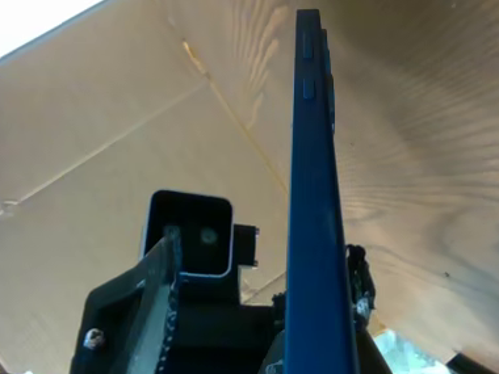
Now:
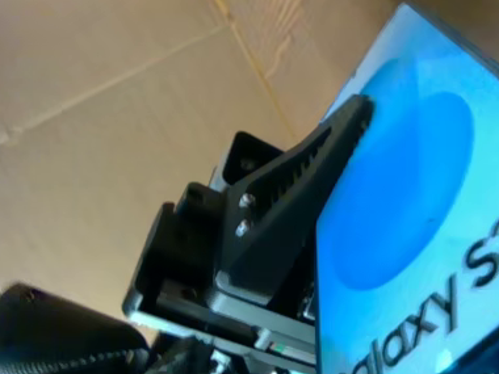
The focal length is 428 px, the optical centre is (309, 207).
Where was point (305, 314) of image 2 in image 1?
hidden
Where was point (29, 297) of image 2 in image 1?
moved
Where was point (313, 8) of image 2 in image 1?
[278, 69]
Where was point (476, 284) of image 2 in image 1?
moved
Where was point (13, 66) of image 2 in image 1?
[6, 143]
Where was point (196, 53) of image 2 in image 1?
[179, 112]
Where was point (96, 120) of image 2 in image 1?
[88, 185]
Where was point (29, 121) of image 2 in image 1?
[23, 193]
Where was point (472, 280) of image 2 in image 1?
moved
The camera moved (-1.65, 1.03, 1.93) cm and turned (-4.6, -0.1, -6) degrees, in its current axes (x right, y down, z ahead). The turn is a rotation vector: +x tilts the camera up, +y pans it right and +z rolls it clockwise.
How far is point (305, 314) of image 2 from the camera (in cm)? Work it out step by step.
Same point in image 1: hidden, so can't triangulate
Depth by eye ~ 15.1 cm
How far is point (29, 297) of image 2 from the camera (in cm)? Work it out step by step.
Same point in image 1: it moved, so can't triangulate
Depth by eye ~ 19.3 cm
